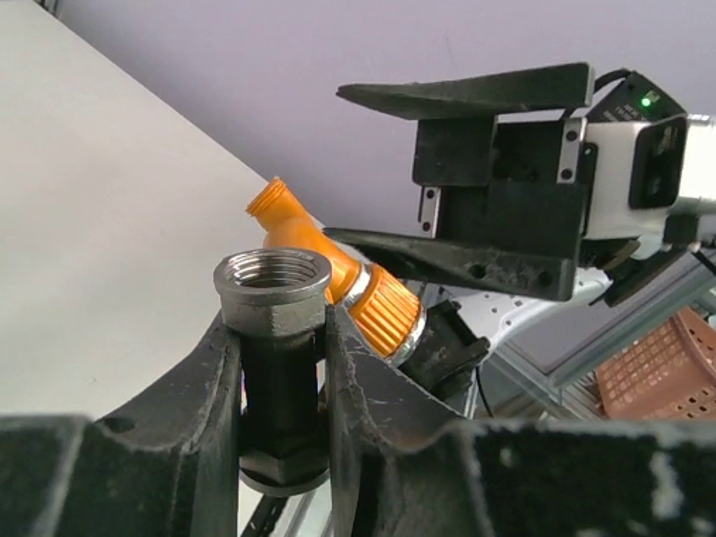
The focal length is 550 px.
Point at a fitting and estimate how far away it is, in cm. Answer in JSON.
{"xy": [274, 329], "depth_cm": 11.8}
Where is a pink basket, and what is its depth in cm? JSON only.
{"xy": [672, 370], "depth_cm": 76.1}
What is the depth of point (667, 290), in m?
0.73
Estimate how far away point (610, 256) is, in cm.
40.9
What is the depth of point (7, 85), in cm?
68.0
